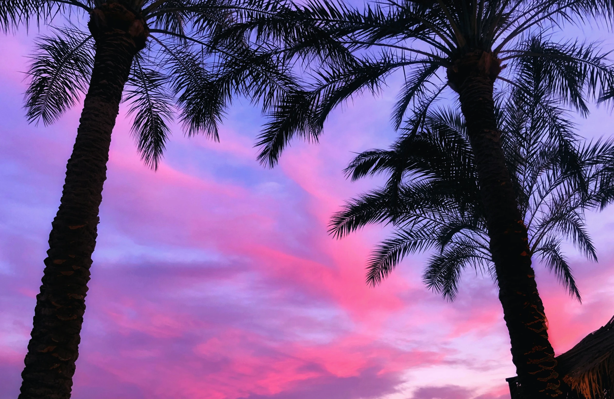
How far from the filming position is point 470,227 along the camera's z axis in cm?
1210

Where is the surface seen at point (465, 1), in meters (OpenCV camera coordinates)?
(2.50, -3.11, 7.72)

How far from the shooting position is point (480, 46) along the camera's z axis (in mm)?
7637

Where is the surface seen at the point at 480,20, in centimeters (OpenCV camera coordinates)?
(274, -283, 776)

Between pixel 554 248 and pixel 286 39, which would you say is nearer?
pixel 286 39

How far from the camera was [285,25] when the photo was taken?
25.6ft

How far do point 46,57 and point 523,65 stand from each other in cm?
922

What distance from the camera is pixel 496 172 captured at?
6.68m

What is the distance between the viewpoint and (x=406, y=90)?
9.62m

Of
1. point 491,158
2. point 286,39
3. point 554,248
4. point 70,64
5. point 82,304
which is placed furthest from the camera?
point 554,248

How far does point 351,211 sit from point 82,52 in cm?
692

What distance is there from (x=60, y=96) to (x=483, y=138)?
8.34 meters

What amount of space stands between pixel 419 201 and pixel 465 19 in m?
4.67

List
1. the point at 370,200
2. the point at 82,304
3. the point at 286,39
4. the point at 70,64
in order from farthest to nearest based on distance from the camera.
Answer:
the point at 370,200
the point at 70,64
the point at 286,39
the point at 82,304

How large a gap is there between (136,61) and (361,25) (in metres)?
4.64

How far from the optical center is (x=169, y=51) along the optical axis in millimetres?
9539

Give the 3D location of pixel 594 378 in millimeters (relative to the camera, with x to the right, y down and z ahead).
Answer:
(3152, 1965, 5391)

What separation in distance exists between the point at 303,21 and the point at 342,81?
143cm

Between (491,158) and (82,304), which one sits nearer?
(82,304)

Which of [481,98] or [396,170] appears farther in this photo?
[396,170]

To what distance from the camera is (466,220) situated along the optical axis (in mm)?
12070

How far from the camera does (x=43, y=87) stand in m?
9.94

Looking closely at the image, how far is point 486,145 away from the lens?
6.89 m
